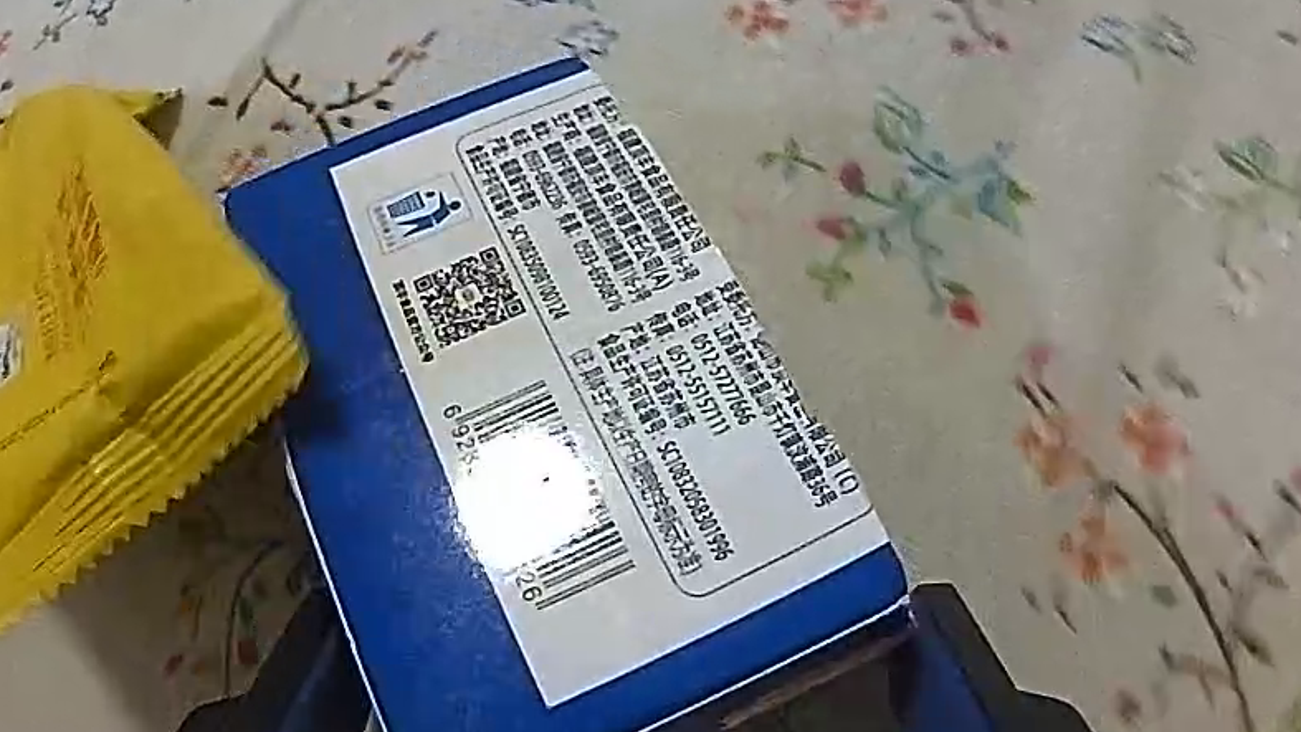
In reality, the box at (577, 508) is 5.5 cm wide.
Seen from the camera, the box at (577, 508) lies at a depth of 10.6 cm.
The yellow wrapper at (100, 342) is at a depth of 12.2 cm.
